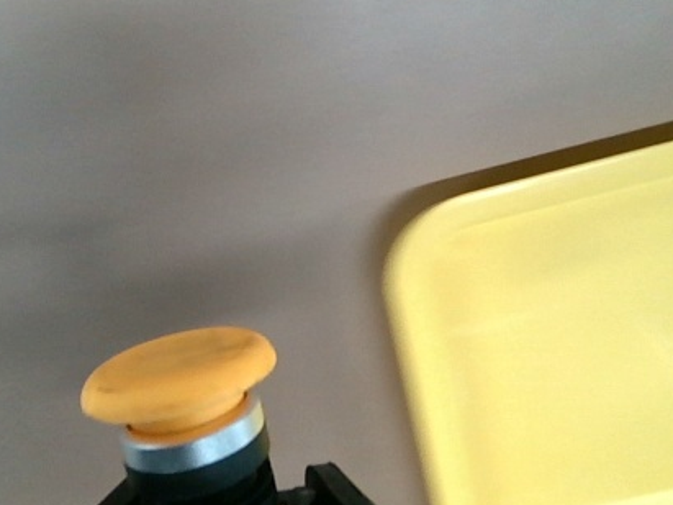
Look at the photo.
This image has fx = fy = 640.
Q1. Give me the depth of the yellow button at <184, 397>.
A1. 117 mm

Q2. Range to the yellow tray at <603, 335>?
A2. 323 mm

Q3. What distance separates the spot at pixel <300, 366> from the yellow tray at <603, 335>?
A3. 150 mm

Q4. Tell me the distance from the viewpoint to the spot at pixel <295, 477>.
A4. 341 mm

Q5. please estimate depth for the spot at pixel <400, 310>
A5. 279 mm

